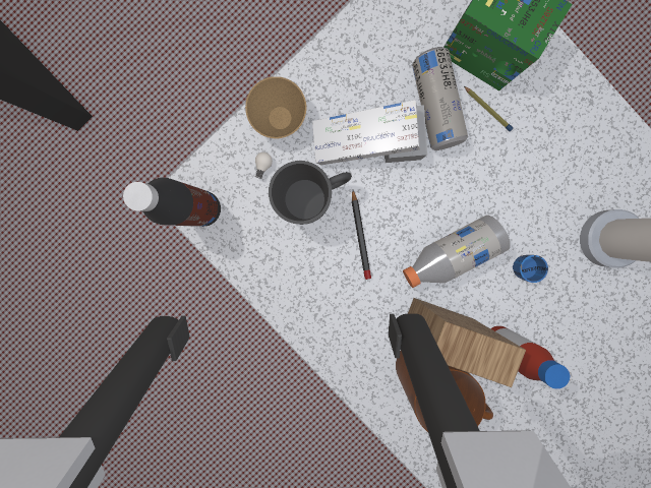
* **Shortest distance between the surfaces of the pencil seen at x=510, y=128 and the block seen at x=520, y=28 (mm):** 22 millimetres
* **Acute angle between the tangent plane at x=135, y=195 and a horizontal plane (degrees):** 0°
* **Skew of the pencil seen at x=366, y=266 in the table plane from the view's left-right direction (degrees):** 80°
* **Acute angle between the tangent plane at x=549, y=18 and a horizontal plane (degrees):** 0°
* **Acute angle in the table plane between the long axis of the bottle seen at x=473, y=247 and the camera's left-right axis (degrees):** 28°
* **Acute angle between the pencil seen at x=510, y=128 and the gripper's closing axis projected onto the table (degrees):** 42°
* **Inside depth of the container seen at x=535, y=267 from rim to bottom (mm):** 21 millimetres
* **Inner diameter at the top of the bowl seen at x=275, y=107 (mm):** 83 millimetres
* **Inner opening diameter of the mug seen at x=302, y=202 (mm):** 74 millimetres
